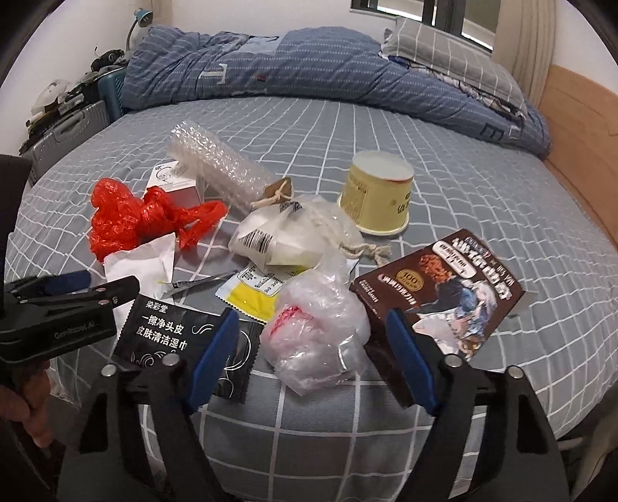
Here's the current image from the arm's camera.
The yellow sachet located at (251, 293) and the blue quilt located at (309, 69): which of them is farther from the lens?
the blue quilt
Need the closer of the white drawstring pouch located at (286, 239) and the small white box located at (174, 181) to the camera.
the white drawstring pouch
